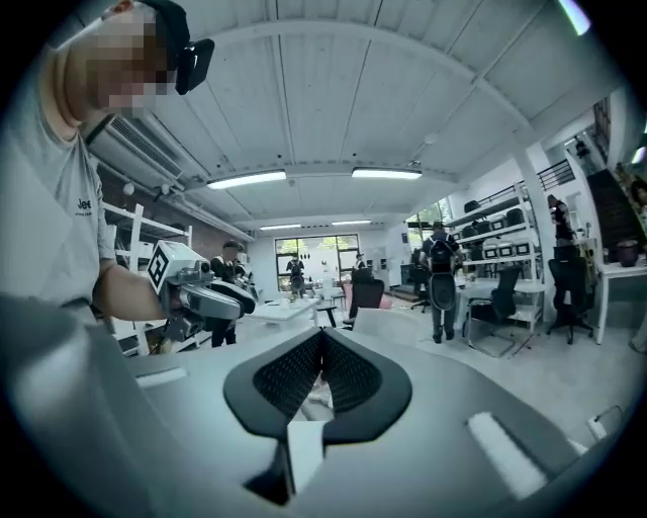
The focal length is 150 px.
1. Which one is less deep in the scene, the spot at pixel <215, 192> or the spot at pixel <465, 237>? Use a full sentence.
Of the spot at pixel <215, 192> and the spot at pixel <465, 237>, the shallower in depth is the spot at pixel <465, 237>.
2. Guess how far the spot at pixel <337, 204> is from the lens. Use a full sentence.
The range from the camera to the spot at pixel <337, 204> is 13.4 feet.
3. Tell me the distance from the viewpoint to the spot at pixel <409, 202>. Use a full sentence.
The spot at pixel <409, 202> lies at roughly 13.3 feet from the camera.
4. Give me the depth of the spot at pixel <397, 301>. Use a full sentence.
The spot at pixel <397, 301> is at a depth of 12.7 feet.
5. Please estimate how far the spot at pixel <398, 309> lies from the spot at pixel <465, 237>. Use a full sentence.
The distance of the spot at pixel <398, 309> from the spot at pixel <465, 237> is about 7.0 feet.
